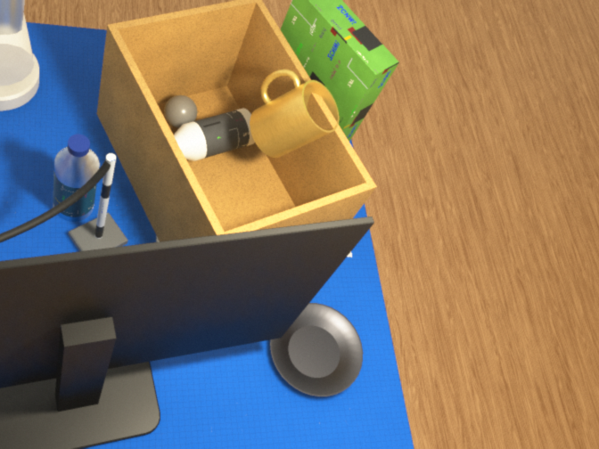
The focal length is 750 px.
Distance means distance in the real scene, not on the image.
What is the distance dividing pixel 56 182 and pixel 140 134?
0.461 feet

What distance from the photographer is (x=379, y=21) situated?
2.645 metres

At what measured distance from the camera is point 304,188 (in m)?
1.256

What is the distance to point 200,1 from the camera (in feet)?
7.991

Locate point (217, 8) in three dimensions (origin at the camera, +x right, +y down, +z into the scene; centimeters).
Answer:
(-12.9, -33.9, 117.0)

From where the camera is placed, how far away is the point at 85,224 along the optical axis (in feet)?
3.785

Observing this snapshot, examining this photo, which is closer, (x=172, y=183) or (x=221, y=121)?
(x=172, y=183)

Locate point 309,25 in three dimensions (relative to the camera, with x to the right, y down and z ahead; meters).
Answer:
(0.016, -0.308, 1.157)

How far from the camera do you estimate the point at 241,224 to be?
1.252 metres

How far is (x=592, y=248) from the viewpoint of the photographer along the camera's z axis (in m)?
2.435

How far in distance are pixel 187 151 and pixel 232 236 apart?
0.534 meters

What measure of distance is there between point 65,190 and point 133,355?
0.917 ft

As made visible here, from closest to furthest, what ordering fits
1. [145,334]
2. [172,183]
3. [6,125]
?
[145,334]
[172,183]
[6,125]

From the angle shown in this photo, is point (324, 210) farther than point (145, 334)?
Yes

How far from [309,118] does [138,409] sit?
1.576 feet

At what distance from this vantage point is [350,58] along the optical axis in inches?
44.24

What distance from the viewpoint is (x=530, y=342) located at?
7.181ft
